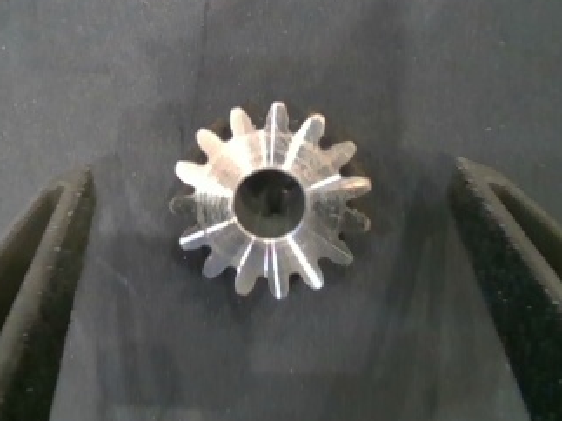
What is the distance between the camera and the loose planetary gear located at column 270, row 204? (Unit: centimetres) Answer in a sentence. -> The camera sees the loose planetary gear located at column 270, row 204 at a depth of 12.3 centimetres.
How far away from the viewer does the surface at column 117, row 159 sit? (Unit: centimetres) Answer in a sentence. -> In this image, the depth of the surface at column 117, row 159 is roughly 14.1 centimetres.
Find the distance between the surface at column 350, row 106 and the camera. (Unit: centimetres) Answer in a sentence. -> The surface at column 350, row 106 sits 13.7 centimetres from the camera.
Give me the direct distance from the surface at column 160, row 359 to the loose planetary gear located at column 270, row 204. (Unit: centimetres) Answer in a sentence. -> The loose planetary gear located at column 270, row 204 lies at a distance from the surface at column 160, row 359 of about 6.2 centimetres.
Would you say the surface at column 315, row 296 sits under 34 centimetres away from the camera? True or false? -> true
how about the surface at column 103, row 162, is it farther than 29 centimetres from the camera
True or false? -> false
